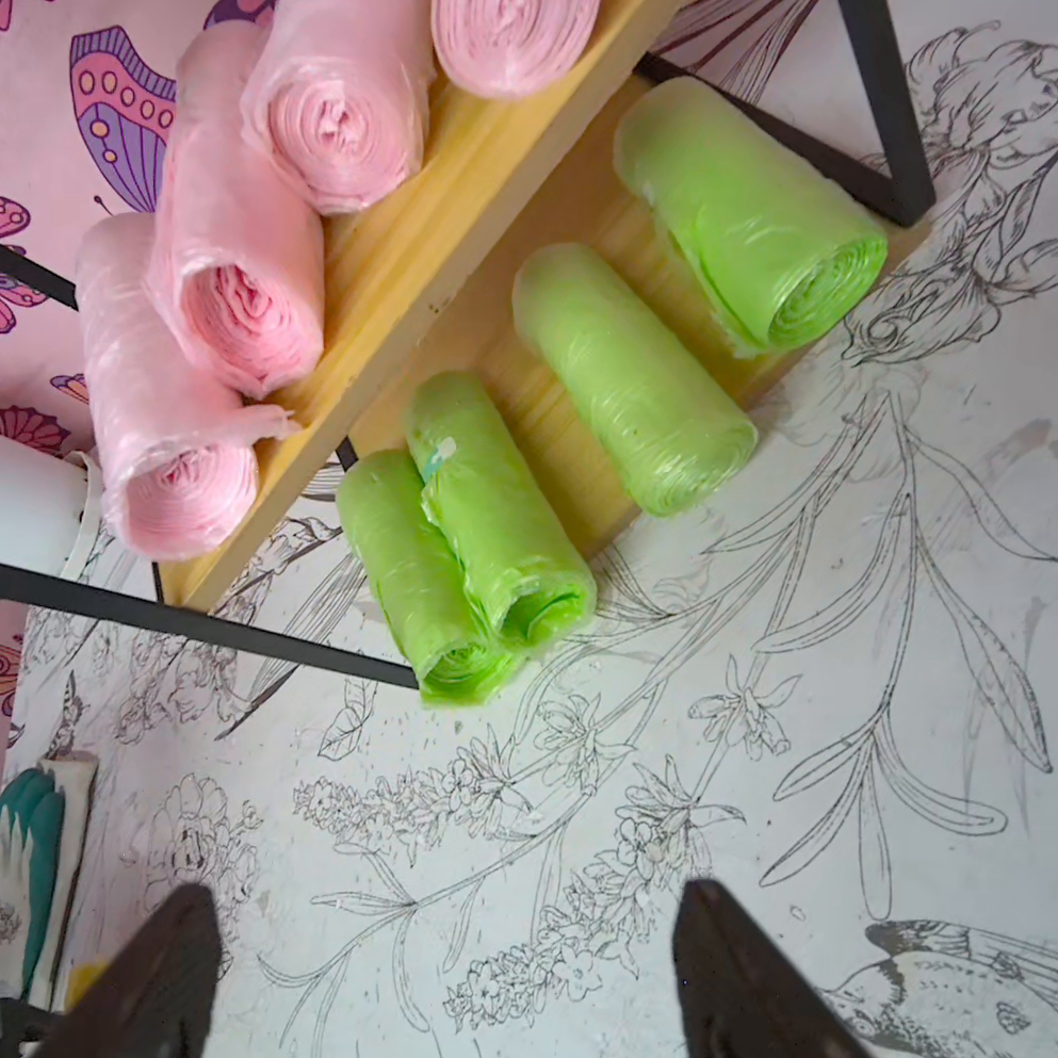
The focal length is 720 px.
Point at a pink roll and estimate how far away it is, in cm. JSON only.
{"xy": [237, 269], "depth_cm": 22.0}
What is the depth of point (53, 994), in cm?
57.5
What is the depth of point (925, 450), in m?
0.274
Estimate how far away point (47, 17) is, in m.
0.496
